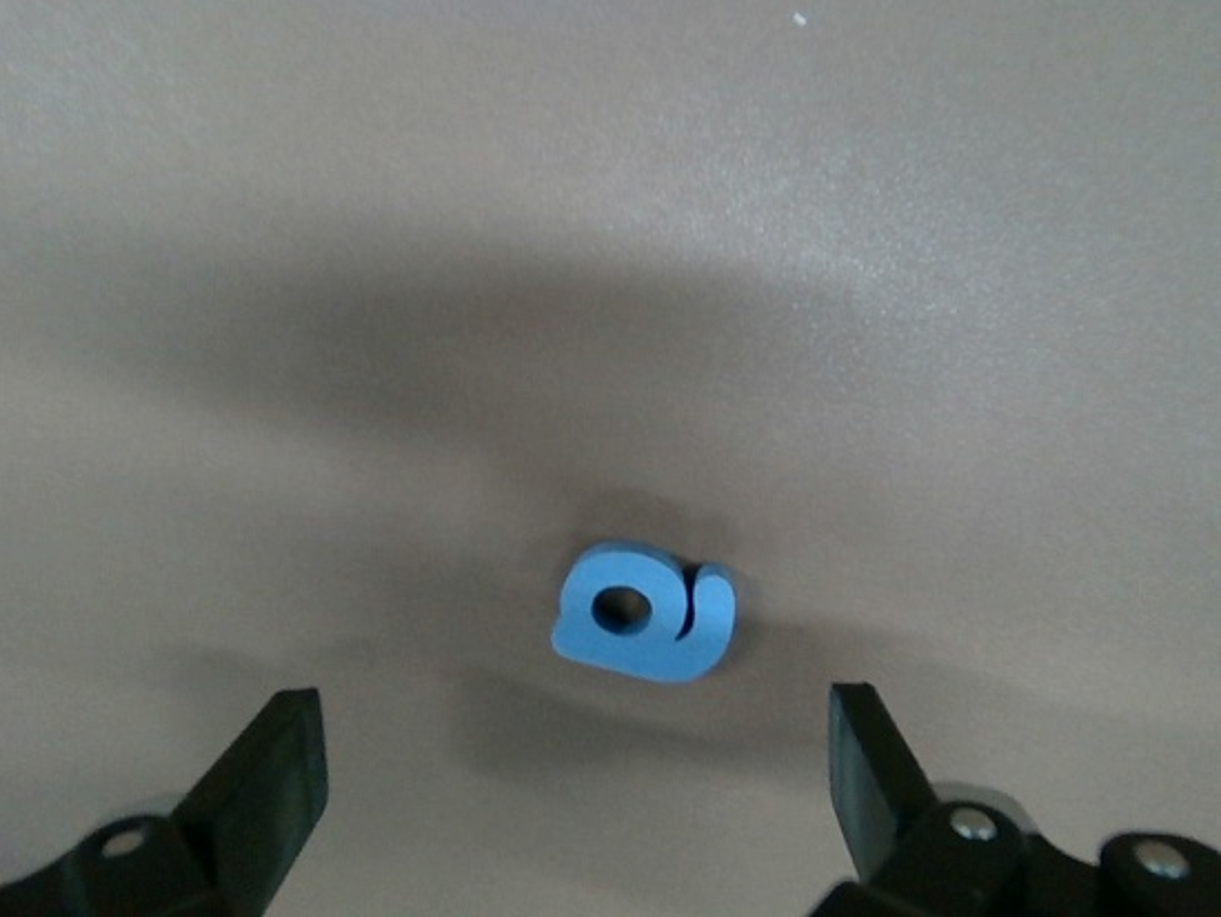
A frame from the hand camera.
1. Jaw opening for the small blue foam letter, in mm?
33 millimeters
2. Estimate the distance between the camera and the small blue foam letter. (in mm)
162 millimeters
